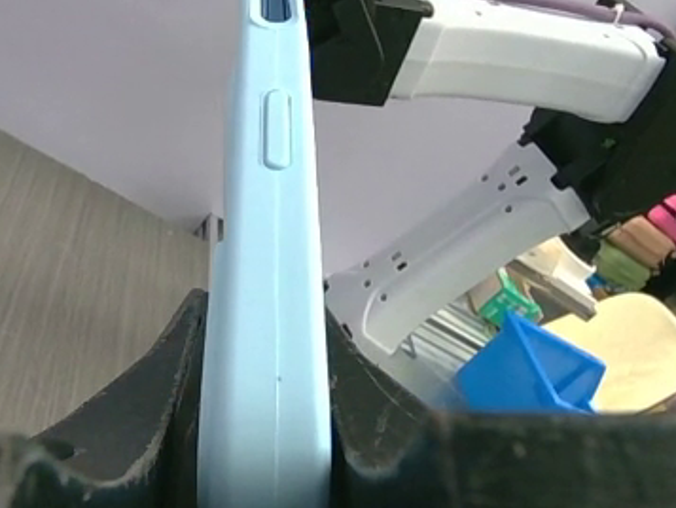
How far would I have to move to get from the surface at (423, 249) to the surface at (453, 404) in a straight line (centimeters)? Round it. roughly 44 centimeters
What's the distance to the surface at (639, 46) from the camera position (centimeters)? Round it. roughly 45 centimeters
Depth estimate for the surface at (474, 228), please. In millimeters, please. roughly 541 millimeters
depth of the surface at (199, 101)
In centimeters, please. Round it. roughly 77 centimeters
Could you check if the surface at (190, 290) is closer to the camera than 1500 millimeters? yes
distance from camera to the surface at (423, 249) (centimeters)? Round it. roughly 56 centimeters
